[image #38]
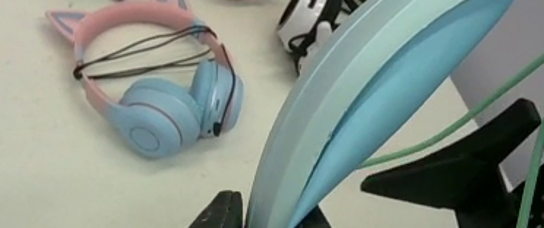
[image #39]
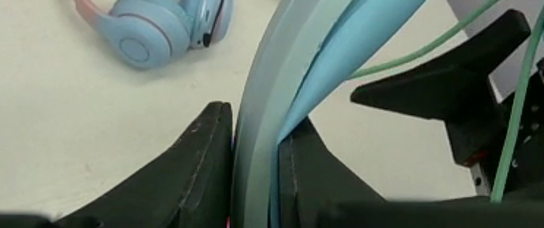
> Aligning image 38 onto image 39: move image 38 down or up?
up
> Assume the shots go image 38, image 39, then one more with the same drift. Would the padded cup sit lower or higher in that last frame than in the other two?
higher
